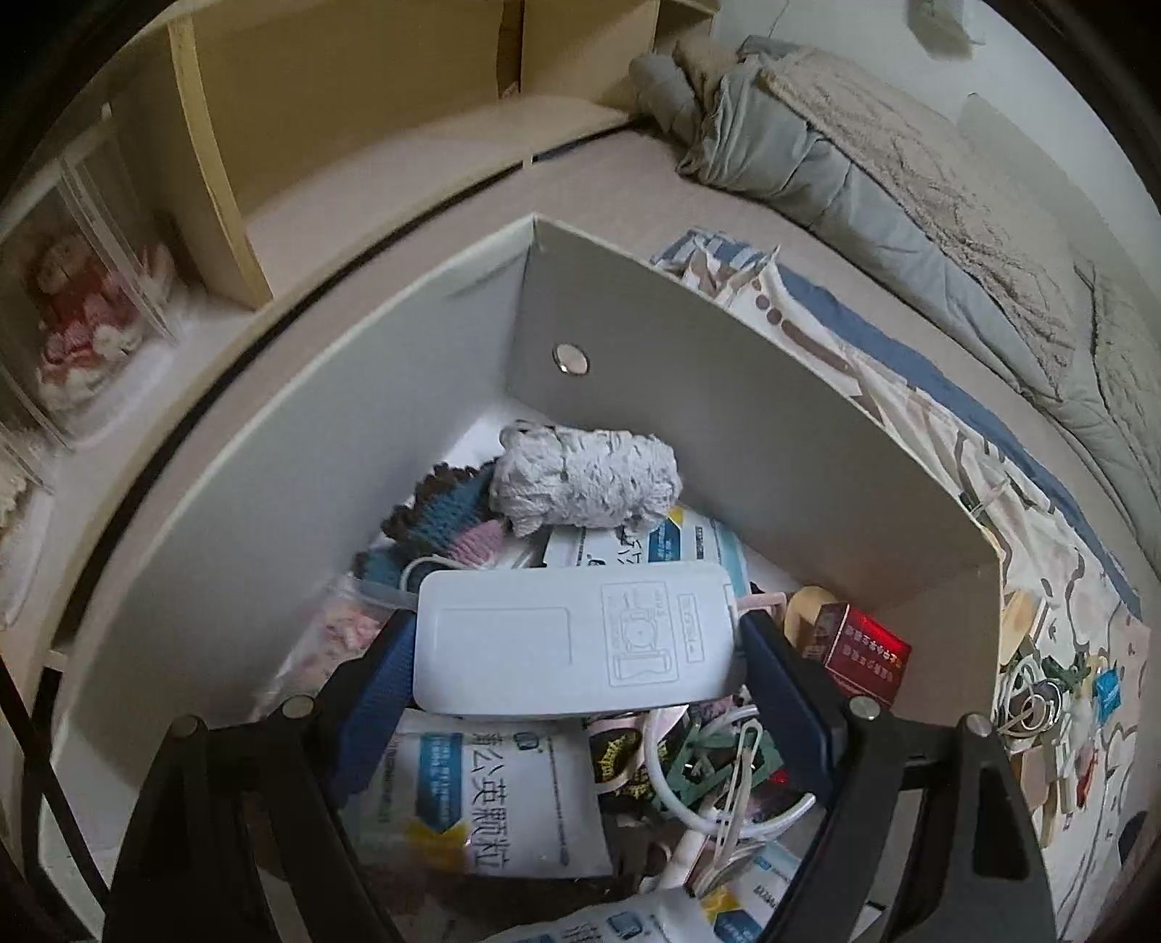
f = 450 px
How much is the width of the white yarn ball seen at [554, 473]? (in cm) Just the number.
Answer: 3.9
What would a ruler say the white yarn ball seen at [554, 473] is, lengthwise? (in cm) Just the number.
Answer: 8.1
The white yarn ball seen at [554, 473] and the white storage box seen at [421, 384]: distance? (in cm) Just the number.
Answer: 6.1
